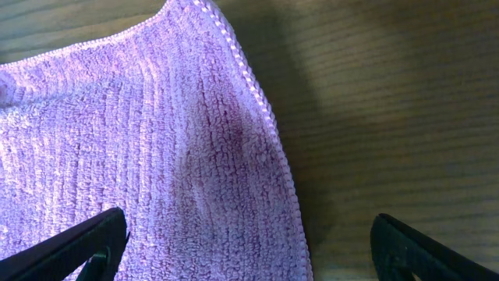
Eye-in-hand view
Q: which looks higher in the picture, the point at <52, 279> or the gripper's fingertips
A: In the picture, the gripper's fingertips appear higher than the point at <52, 279>.
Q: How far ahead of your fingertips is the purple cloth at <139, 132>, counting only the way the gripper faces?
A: About 5.2 cm along the axis.
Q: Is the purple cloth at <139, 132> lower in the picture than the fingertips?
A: No.
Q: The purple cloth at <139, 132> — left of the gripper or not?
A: yes
